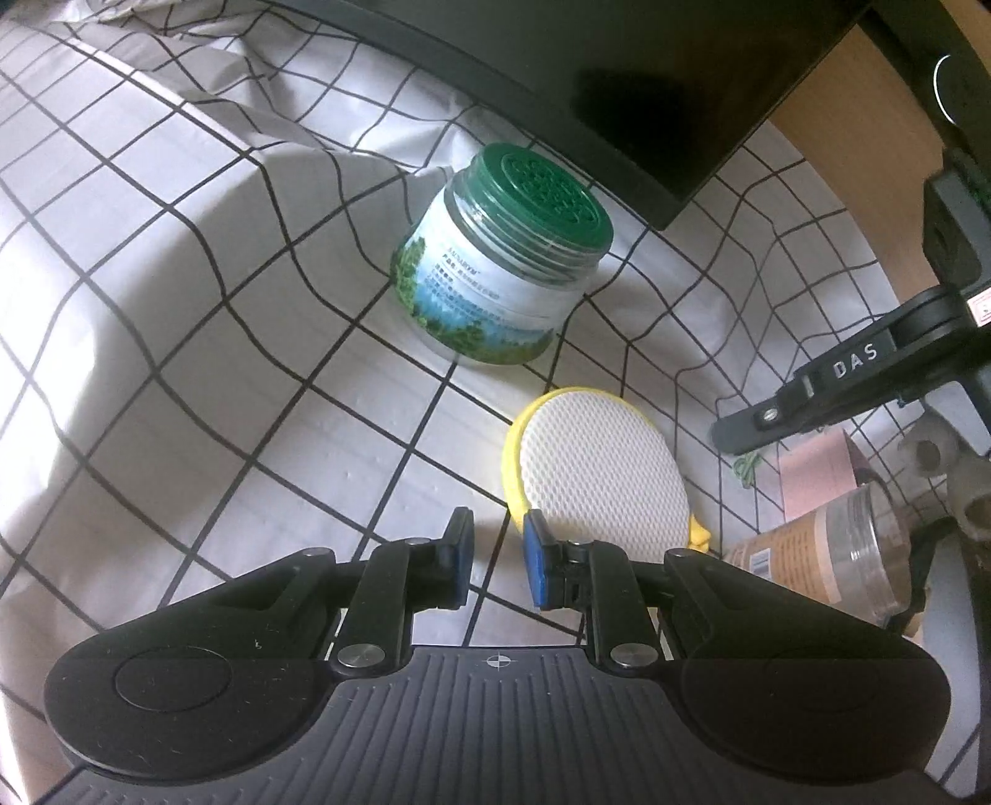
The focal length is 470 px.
Query: For someone standing in front of the camera and facing it, is the grid-patterned cloth @ x=186, y=371 to their left or right?
Result: right
Query: Is the grid-patterned cloth @ x=186, y=371 closer to the left or right edge of the photo?
Result: left
